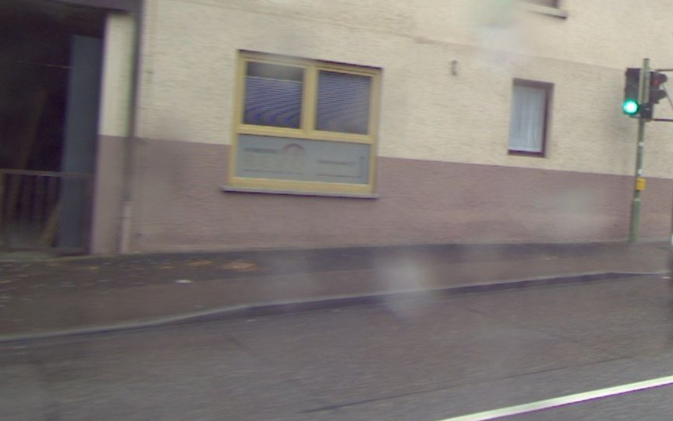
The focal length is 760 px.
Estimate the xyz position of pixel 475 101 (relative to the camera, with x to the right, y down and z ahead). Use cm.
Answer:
(228, -173, 1227)

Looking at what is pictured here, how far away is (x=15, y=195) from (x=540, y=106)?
9104 mm

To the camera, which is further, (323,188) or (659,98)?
(659,98)

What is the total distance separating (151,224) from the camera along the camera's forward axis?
36.7ft

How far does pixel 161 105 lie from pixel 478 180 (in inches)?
194

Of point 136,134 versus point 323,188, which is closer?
point 136,134

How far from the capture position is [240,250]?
36.0 ft

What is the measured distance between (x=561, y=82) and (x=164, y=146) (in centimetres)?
645

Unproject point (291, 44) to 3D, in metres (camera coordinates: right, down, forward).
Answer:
(-0.64, -2.35, 11.42)

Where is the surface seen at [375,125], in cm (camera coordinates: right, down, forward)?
(62, -126, 1187)

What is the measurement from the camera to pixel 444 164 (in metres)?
12.2

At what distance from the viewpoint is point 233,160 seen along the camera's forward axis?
37.6 feet

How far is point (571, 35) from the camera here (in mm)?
12649

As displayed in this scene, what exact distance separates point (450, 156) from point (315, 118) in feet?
7.34

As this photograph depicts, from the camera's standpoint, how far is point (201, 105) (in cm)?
1120

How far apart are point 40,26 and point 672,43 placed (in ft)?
36.5

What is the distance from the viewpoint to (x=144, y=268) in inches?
382

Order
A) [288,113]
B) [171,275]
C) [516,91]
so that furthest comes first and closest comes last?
[516,91], [288,113], [171,275]

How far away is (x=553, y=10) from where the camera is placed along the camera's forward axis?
12.5 m

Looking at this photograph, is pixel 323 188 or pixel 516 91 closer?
pixel 323 188

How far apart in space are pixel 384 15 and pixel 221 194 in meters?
3.55

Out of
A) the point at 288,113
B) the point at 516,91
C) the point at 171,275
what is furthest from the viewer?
the point at 516,91

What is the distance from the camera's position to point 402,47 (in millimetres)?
11819
